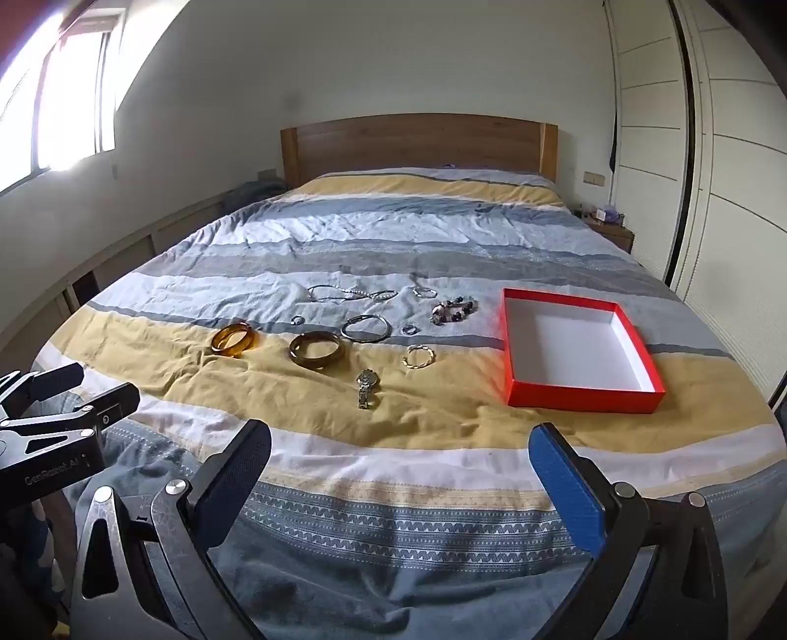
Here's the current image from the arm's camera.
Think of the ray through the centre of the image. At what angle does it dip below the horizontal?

About 32°

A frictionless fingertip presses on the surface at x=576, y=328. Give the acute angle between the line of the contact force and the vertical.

About 4°

